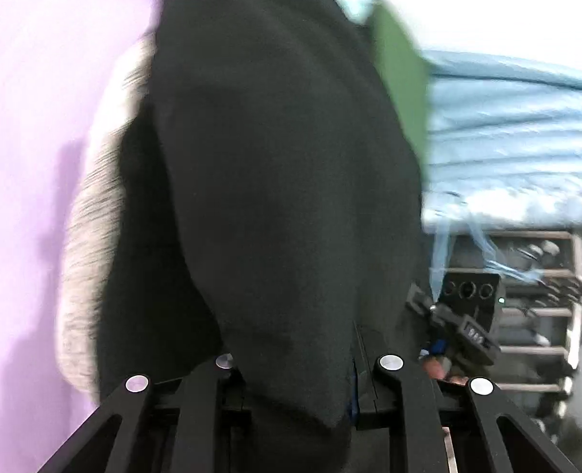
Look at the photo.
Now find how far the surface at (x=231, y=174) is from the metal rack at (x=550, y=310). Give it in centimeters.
105

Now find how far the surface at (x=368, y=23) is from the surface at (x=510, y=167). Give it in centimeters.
54

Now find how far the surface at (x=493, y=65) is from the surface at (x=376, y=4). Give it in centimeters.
45

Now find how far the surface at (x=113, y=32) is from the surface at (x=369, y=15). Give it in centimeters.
67

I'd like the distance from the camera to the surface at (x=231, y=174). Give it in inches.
3

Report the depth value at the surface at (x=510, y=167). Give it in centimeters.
62

